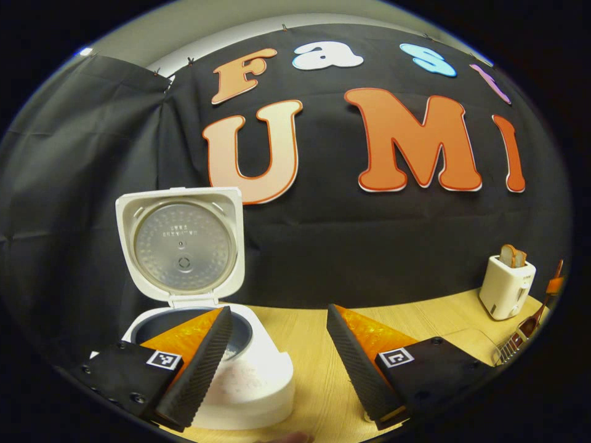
Pixel (282, 355) has a depth from the camera of six inches.
The distance from the camera to pixel (135, 111) comes out to twenty inches.
In the real scene, pixel (417, 274) and pixel (169, 275) are separated by twenty-two inches, point to point.
The distance from the camera to pixel (179, 261) is twelve inches.
Of pixel (417, 274) and pixel (169, 275), the one sitting further away is pixel (417, 274).
From the lens, pixel (362, 188) is about sixteen inches away.
The vector from pixel (362, 188) to pixel (179, 261) has a length of sixteen inches.
